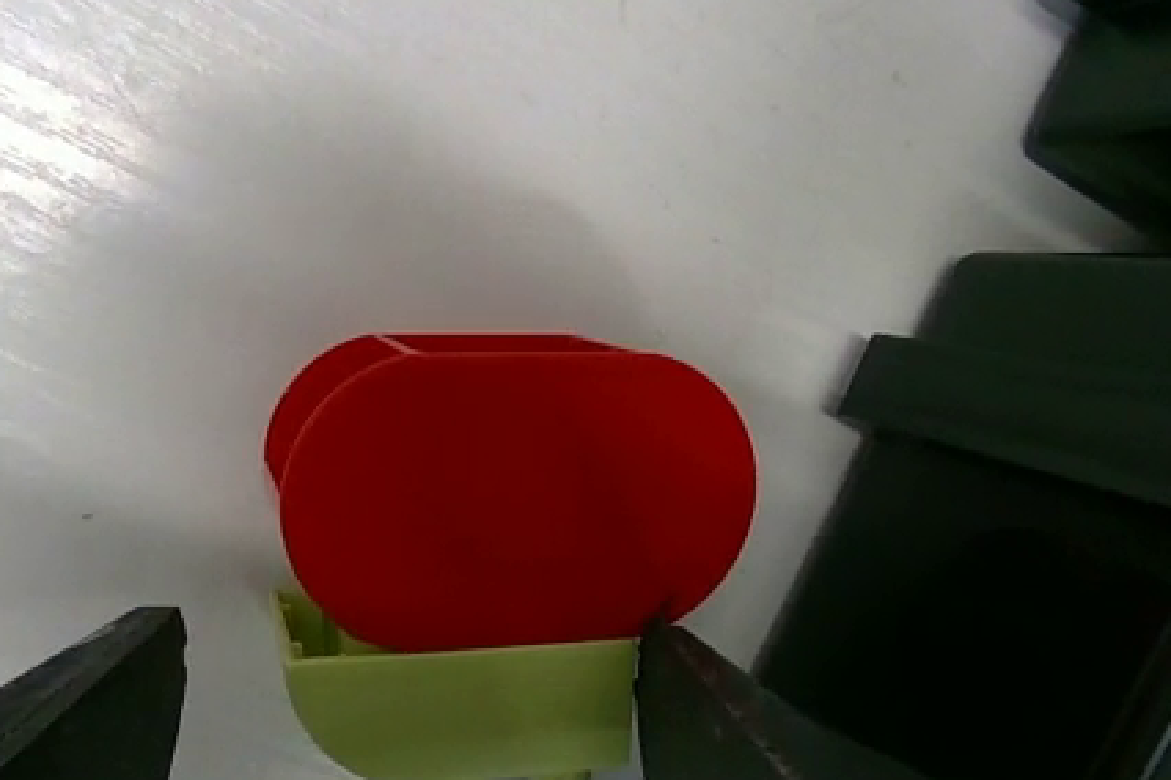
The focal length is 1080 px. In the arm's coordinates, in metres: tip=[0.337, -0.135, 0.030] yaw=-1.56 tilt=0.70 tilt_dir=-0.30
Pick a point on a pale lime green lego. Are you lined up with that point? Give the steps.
Pale lime green lego: pixel (435, 720)
Going straight down, the gripper lands at: (401, 644)
Gap right in the picture: about 0.002 m
Gap up in the picture: about -0.008 m
Picture right, in the arm's axes = (cos(yaw), sin(yaw)) = (cos(-1.56), sin(-1.56)) = (0.011, -1.000)
Picture up, in the arm's axes = (-sin(yaw), cos(yaw)) = (1.000, 0.011)
Move = gap right * picture right + gap up * picture up = 0.002 * (0.011, -1.000) + (-0.008) * (1.000, 0.011) = (-0.008, -0.002) m
New position = tip + move = (0.337, -0.135) + (-0.008, -0.002) = (0.329, -0.137) m
Distance to move = sqrt((-0.008)^2 + (-0.002)^2) = 0.008 m
Lined up (within 0.02 m)? 0.008 < 0.02, so yes
